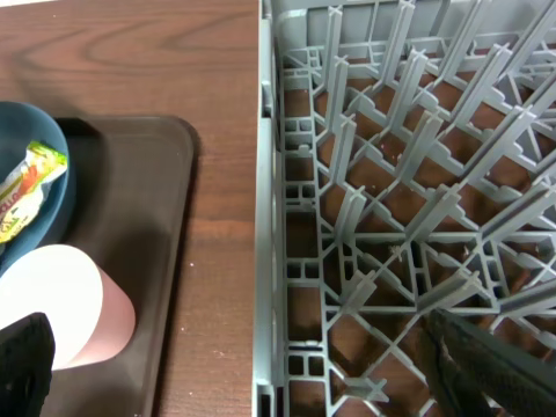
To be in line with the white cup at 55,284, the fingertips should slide 4 in left.
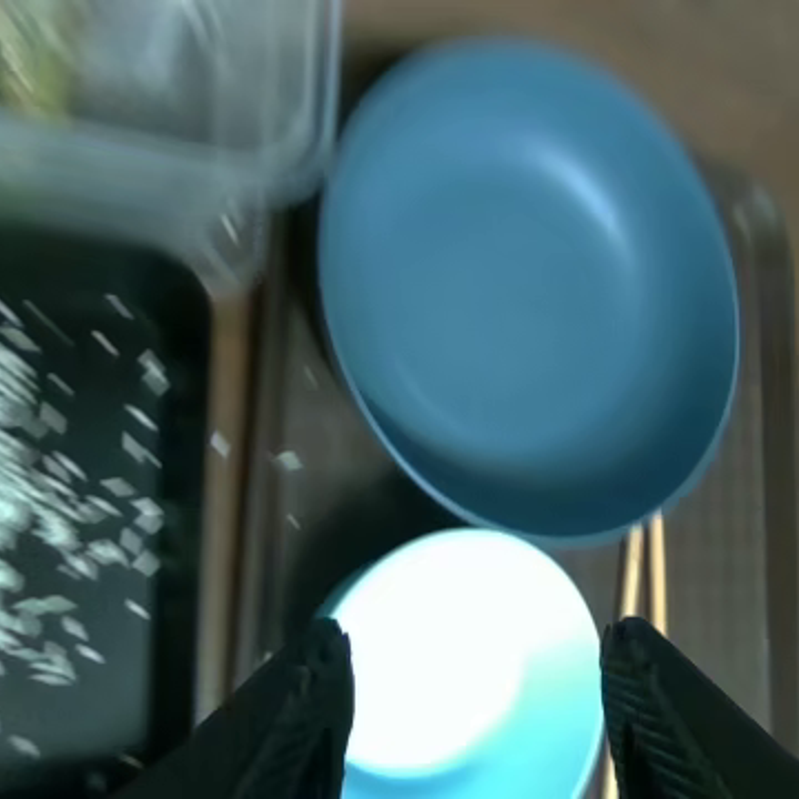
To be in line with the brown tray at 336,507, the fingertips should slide 2 in left.
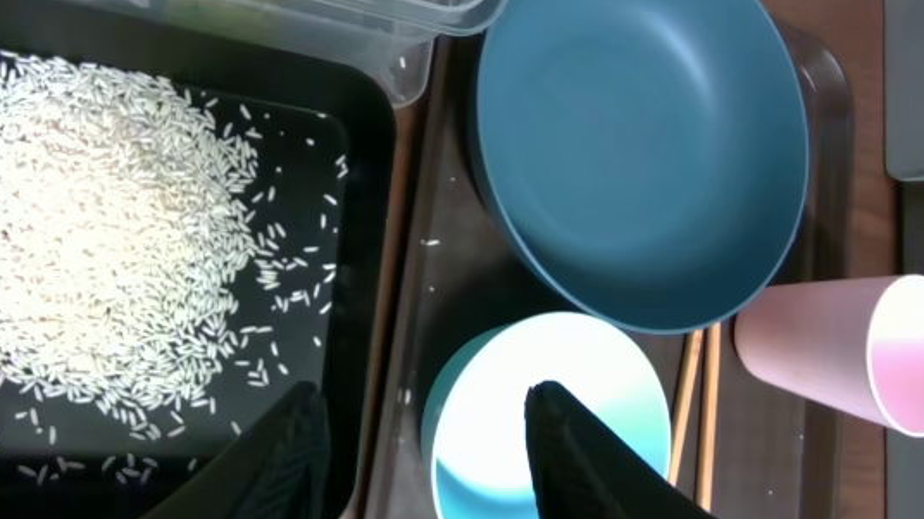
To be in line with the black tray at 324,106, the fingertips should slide 2 in left.
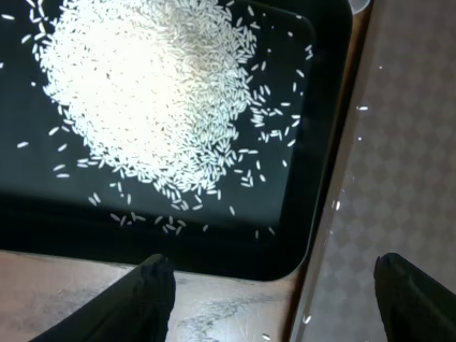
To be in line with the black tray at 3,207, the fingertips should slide 7 in left.
